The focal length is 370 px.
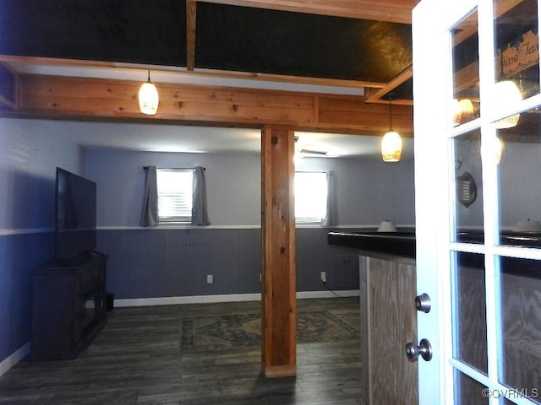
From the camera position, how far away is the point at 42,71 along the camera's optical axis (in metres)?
2.65

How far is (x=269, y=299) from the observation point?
3039 mm

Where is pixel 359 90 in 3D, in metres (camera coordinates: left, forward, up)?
(-0.77, 3.16, 0.97)

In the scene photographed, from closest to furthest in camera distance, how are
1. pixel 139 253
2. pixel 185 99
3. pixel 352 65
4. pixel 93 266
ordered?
pixel 352 65 < pixel 185 99 < pixel 93 266 < pixel 139 253

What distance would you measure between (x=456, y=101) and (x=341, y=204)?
522 cm

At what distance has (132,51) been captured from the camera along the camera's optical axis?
205 cm

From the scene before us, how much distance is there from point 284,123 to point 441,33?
202 centimetres

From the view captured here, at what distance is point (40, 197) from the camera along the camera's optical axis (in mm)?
3779

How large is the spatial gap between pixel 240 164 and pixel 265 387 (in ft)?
12.4

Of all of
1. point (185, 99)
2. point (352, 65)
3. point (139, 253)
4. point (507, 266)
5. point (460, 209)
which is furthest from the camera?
point (139, 253)

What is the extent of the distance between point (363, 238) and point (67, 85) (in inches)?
95.9

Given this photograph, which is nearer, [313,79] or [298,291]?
[313,79]

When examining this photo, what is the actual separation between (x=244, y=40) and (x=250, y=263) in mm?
4285

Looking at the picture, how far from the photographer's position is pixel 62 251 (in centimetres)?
356

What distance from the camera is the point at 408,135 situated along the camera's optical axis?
343 centimetres

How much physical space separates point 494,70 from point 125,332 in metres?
4.34

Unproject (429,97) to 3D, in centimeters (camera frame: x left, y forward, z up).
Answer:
(-50, 115, 33)

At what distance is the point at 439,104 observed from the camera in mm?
1111

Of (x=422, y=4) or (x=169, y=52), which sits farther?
(x=169, y=52)

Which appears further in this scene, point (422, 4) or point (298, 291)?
point (298, 291)

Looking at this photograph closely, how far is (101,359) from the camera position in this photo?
334cm

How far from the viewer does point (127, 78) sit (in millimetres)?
2766

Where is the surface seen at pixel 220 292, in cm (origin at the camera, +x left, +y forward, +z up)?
(78, 571, -140)
